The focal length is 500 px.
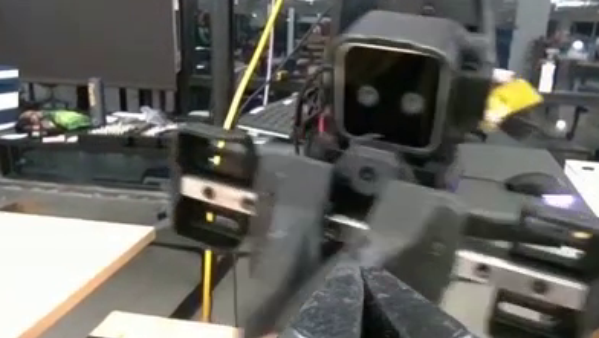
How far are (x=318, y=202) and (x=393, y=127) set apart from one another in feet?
0.159

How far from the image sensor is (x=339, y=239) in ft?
0.627

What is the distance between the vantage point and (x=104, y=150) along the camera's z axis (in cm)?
194.2

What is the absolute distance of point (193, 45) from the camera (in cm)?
317.9

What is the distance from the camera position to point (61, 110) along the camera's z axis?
219.6 cm

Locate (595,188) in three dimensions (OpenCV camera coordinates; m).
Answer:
(1.553, 0.106, 2.563)

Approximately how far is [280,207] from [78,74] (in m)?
3.385

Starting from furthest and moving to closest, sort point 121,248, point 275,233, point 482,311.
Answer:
point 121,248 → point 482,311 → point 275,233

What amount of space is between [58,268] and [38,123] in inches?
56.01

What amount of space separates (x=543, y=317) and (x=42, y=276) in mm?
871

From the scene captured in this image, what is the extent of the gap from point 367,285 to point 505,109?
0.134m

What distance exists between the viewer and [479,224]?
0.593ft

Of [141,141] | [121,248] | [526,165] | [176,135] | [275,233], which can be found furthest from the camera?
[141,141]

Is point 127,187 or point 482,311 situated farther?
point 127,187

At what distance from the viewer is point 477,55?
0.181 m

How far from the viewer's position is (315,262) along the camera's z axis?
17.0cm

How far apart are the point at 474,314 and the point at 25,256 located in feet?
3.119

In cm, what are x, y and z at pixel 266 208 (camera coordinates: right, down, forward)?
(-1.2, 1.5, 18.6)

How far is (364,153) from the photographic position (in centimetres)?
19.1

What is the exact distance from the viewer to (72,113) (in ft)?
7.065

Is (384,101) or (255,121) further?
(255,121)

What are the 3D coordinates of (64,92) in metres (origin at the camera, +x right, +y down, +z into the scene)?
(-1.521, -0.491, 3.240)
